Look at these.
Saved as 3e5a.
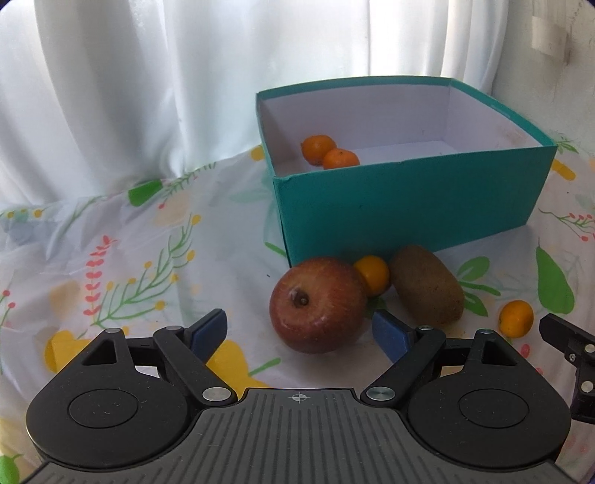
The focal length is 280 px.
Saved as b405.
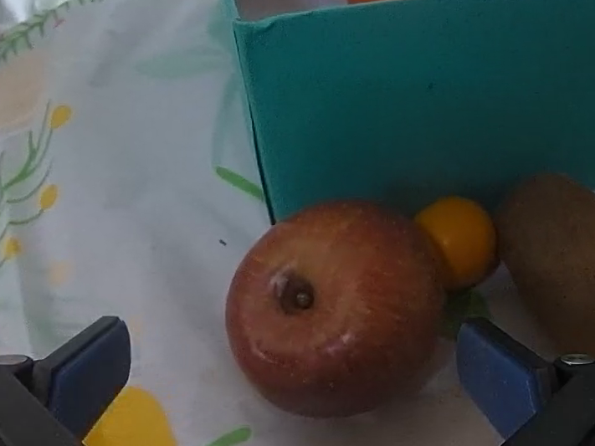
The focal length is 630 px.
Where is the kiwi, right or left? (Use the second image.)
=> right
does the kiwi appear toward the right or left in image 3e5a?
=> right
